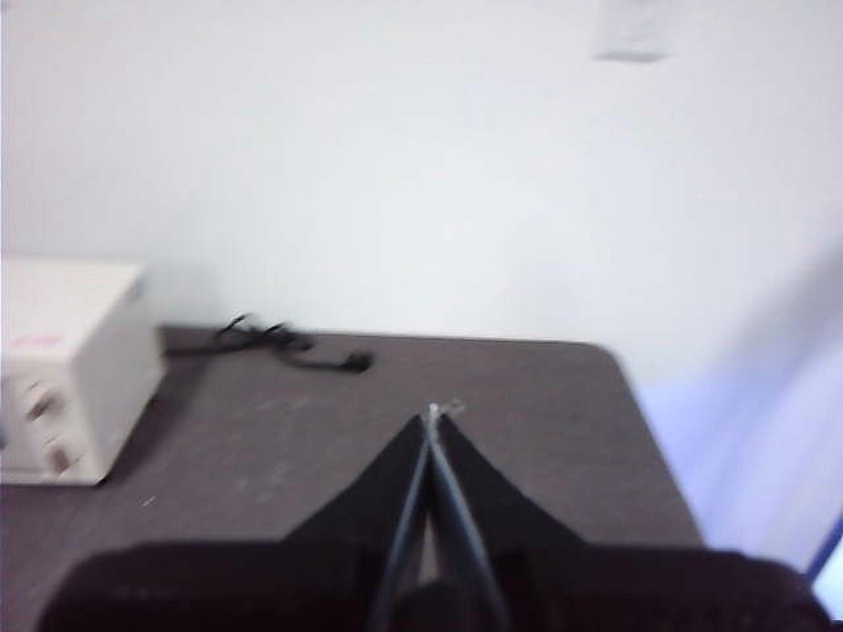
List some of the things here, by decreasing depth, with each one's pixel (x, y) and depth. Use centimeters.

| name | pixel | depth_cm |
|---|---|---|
| black power cable | [243, 333] | 97.8 |
| white metal box | [82, 361] | 62.4 |

